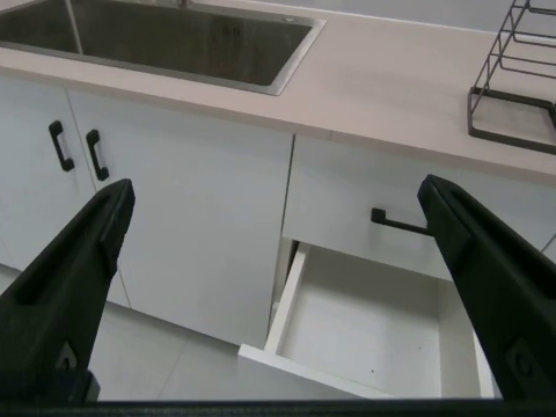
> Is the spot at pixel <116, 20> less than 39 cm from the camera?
no
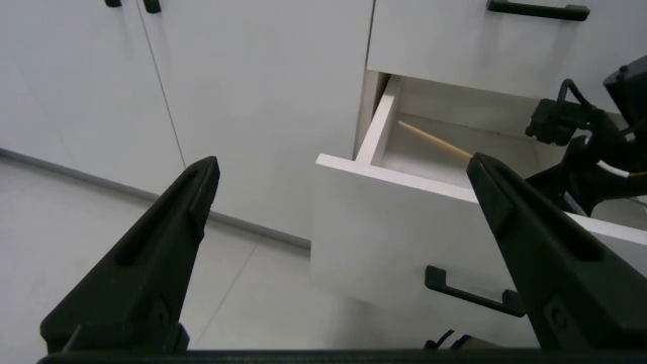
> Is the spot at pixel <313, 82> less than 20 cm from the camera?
no
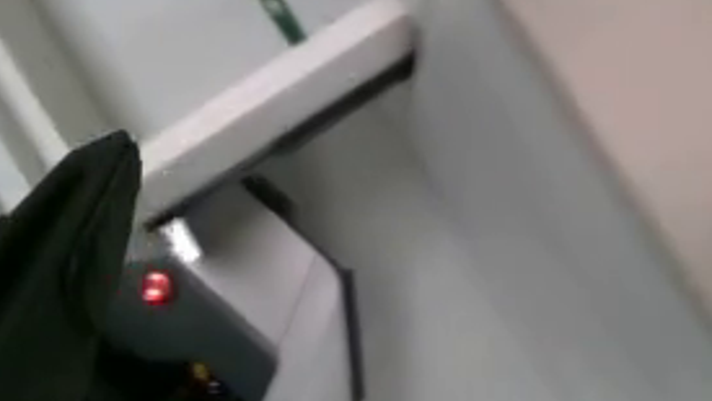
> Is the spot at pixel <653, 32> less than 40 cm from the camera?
yes
